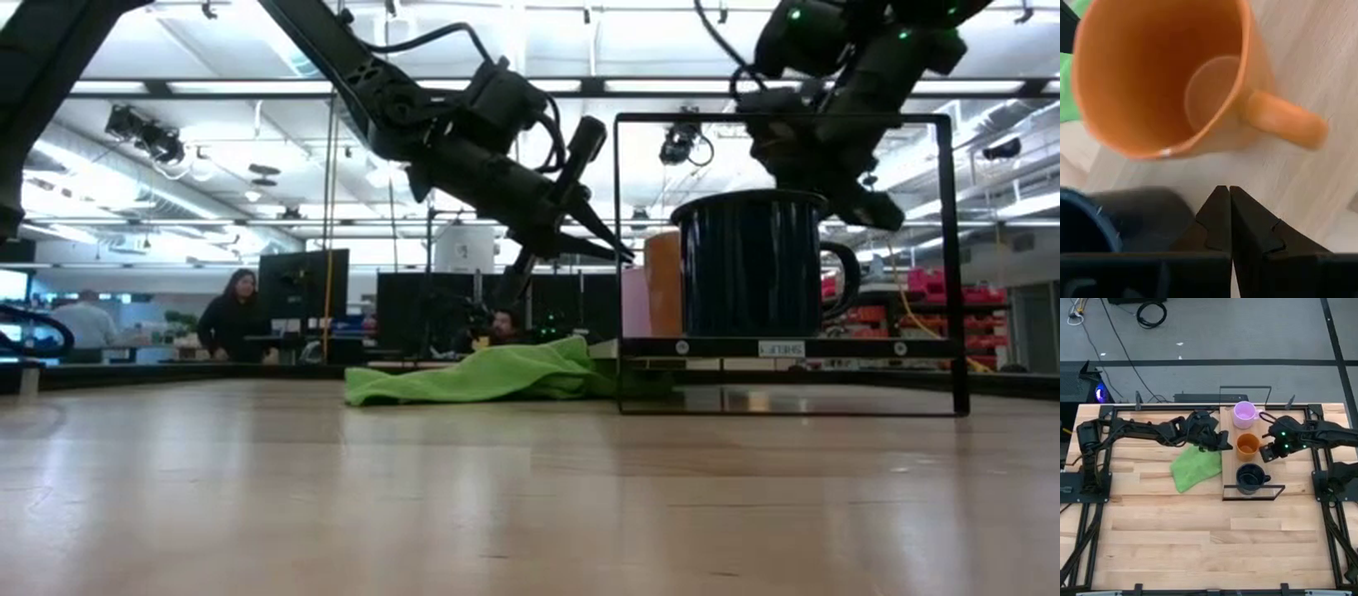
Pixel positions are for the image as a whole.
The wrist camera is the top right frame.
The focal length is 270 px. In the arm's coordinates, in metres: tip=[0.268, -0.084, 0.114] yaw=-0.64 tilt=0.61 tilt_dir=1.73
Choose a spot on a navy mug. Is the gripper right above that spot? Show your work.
Navy mug: pixel (1068, 236)
Where the gripper would land: (1275, 185)
Error right in the picture ≈ -0.122 m
Error up in the picture ≈ -0.034 m
Picture right, in the arm's axes = (cos(yaw), sin(yaw)) = (cos(-0.64), sin(-0.64)) = (0.802, -0.597)
Picture up, in the arm's axes = (-sin(yaw), cos(yaw)) = (0.597, 0.802)
Move = error right · picture right + error up · picture up = -0.122 · (0.802, -0.597) + (-0.034) · (0.597, 0.802) = (-0.118, 0.046) m
Goal = tip + move = (0.268, -0.084) + (-0.118, 0.046) = (0.150, -0.038) m
Distance to move = √((-0.118)² + 0.046²) = 0.127 m
Lined up (within 0.02 m)? 0.127 ≥ 0.02, so no
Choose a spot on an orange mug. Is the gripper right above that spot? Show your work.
Orange mug: pixel (1164, 74)
Where the gripper would land: (1275, 185)
Error right in the picture ≈ -0.064 m
Error up in the picture ≈ 0.072 m
Picture right, in the arm's axes = (cos(yaw), sin(yaw)) = (cos(-0.64), sin(-0.64)) = (0.802, -0.597)
Picture up, in the arm's axes = (-sin(yaw), cos(yaw)) = (0.597, 0.802)
Move = error right · picture right + error up · picture up = -0.064 · (0.802, -0.597) + 0.072 · (0.597, 0.802) = (-0.008, 0.096) m
Goal = tip + move = (0.268, -0.084) + (-0.008, 0.096) = (0.260, 0.012) m
Distance to move = √((-0.008)² + 0.096²) = 0.096 m
Lined up (within 0.02 m)? 0.096 ≥ 0.02, so no
